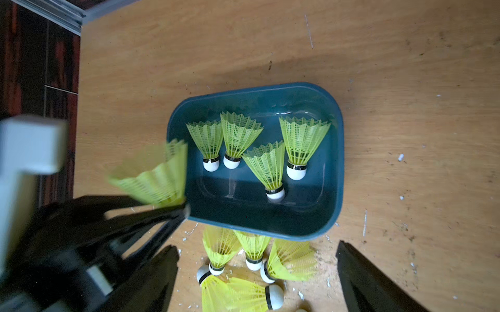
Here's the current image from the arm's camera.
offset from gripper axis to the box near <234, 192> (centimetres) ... 2.9 to the left, then 9.2 down
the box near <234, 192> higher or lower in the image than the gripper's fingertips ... higher
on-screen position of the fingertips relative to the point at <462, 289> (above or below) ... above
